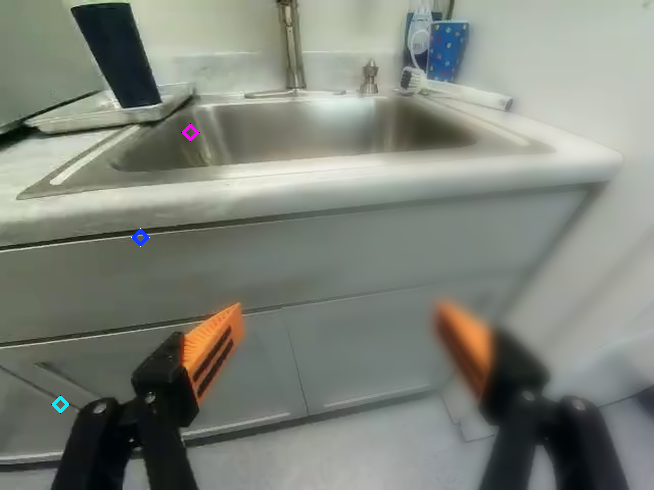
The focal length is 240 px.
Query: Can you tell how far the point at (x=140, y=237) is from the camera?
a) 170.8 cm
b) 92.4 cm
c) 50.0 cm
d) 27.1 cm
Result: d) 27.1 cm
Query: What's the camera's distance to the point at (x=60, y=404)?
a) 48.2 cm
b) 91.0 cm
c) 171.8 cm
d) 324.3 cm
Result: a) 48.2 cm
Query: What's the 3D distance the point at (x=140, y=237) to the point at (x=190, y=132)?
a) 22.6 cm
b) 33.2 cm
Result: b) 33.2 cm
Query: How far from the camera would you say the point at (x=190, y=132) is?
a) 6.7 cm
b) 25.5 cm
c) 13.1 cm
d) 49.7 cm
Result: d) 49.7 cm
